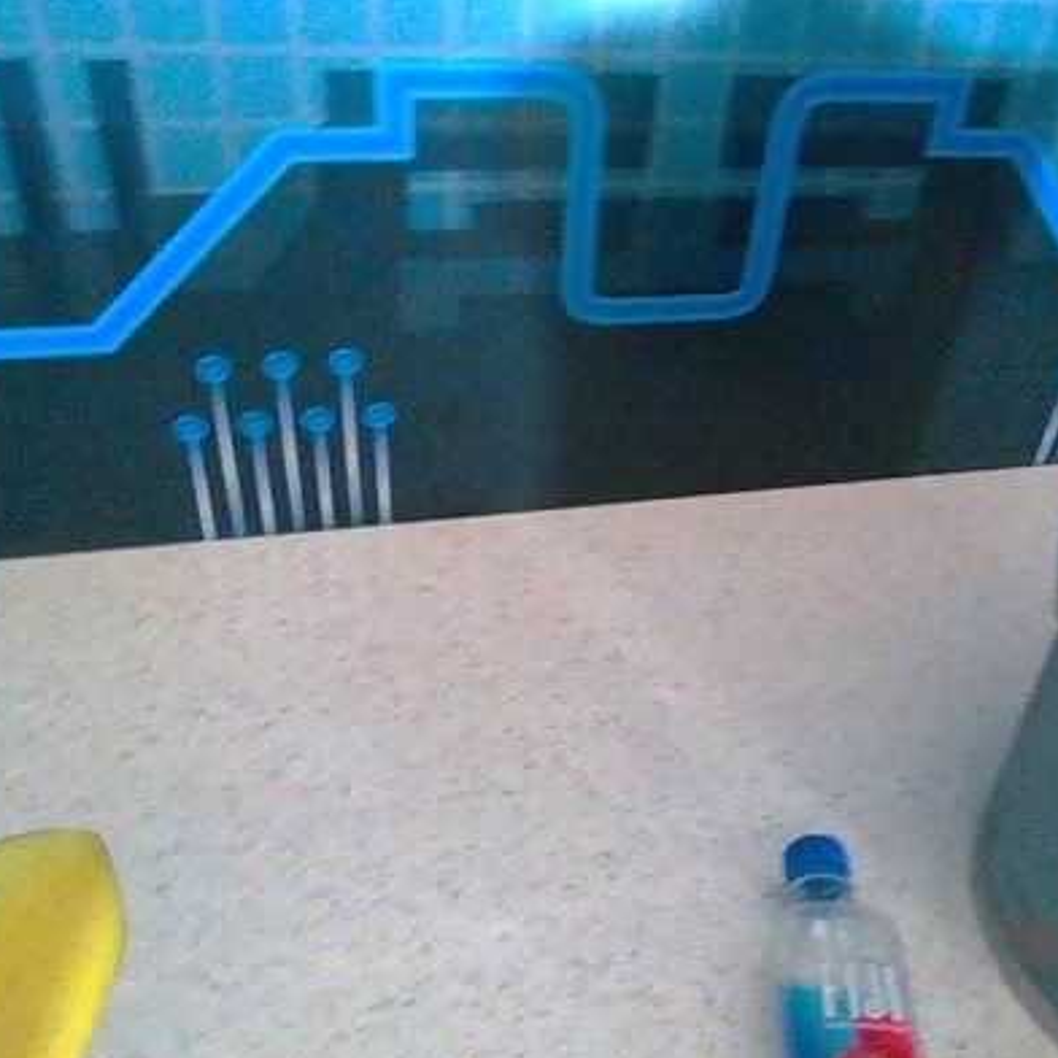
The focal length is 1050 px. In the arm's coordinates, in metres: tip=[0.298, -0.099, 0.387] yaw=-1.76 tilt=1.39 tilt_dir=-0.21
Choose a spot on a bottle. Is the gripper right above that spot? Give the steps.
Bottle: pixel (854, 1048)
Spot straight below the gripper: below the picture
Error right in the picture ~ 0.127 m
Error up in the picture ~ 0.139 m
Picture right, in the arm's axes = (cos(yaw), sin(yaw)) = (cos(-1.76), sin(-1.76)) = (-0.188, -0.982)
Picture up, in the arm's axes = (-sin(yaw), cos(yaw)) = (0.982, -0.188)
Move = error right * picture right + error up * picture up = 0.127 * (-0.188, -0.982) + 0.139 * (0.982, -0.188) = (0.113, -0.151) m
Target = tip + move = (0.298, -0.099) + (0.113, -0.151) = (0.411, -0.250) m
Distance to move = sqrt(0.113**2 + (-0.151)**2) = 0.189 m
Lined up (within 0.02 m)? 0.189 >= 0.02, so no
